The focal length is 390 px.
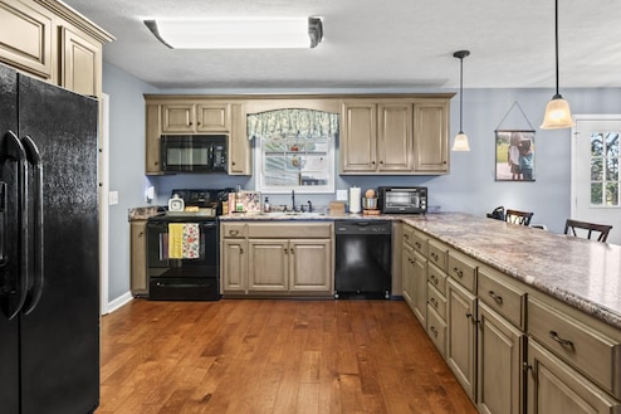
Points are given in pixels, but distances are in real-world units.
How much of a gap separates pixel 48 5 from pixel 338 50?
2.14 metres

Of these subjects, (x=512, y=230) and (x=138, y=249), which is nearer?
(x=512, y=230)

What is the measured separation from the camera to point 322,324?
3457mm

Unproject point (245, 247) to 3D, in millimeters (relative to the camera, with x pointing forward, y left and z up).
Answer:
(4165, 672, -417)

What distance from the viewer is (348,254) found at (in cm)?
412

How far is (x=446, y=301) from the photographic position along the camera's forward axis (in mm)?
2473

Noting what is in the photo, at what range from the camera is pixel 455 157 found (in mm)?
4730

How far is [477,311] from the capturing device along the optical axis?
1978mm

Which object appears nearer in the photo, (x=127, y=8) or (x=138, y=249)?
(x=127, y=8)

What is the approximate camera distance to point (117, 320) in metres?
3.64

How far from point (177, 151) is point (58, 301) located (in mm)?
2821

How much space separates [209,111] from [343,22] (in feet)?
7.26

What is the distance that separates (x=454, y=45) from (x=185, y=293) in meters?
3.53

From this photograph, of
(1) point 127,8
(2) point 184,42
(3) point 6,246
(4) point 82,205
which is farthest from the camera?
(2) point 184,42

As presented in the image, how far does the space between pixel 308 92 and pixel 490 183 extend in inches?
97.3

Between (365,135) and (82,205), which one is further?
(365,135)

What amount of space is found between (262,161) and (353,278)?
70.5 inches

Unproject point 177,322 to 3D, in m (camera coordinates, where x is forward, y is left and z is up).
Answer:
(3.55, 1.16, -1.01)

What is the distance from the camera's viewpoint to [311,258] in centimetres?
413

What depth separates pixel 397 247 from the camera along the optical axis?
4.04 meters

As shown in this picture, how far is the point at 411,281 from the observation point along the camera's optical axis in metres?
3.57

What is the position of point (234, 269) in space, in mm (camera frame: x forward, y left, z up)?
(4180, 791, -654)

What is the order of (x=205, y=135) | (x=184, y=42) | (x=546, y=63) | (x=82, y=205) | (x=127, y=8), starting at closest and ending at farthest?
(x=82, y=205) < (x=127, y=8) < (x=184, y=42) < (x=546, y=63) < (x=205, y=135)
